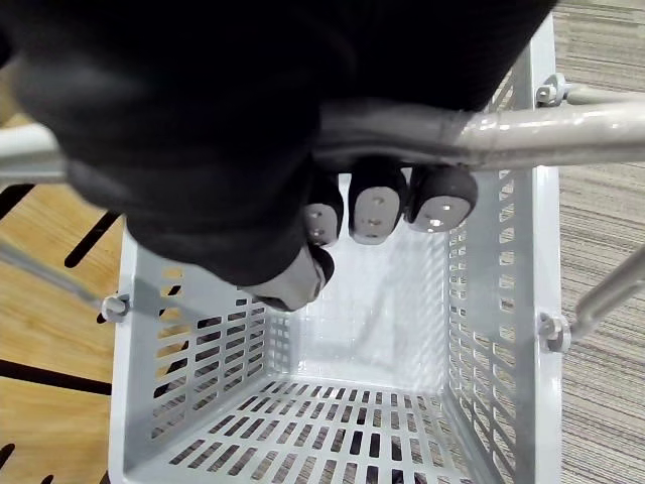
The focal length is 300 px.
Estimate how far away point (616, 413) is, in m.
0.476
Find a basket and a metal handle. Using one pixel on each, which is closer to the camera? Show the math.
Basket: pixel (415, 375), depth ≈ 37.5 cm
Metal handle: pixel (626, 281), depth ≈ 14.1 cm
Compare the depths: 14.1 < 37.5
Answer: metal handle
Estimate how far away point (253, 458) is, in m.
0.255
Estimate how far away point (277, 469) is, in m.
0.233
